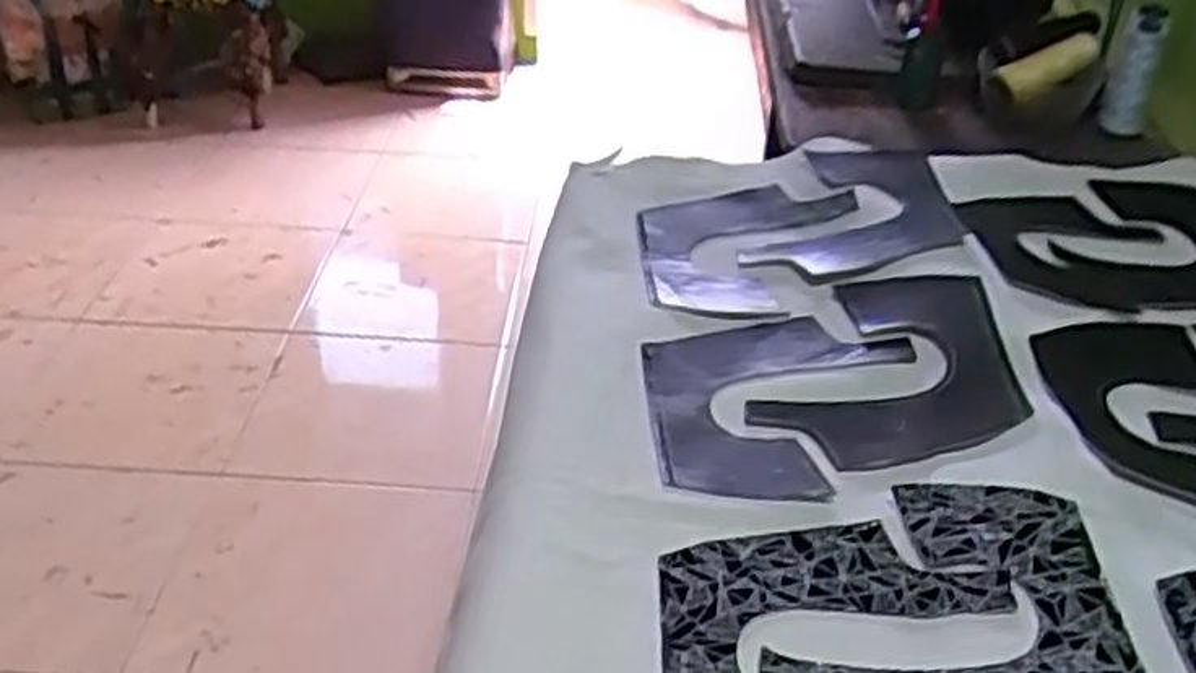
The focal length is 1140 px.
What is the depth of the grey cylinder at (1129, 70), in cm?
112.3
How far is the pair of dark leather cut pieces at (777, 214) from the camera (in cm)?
90.7
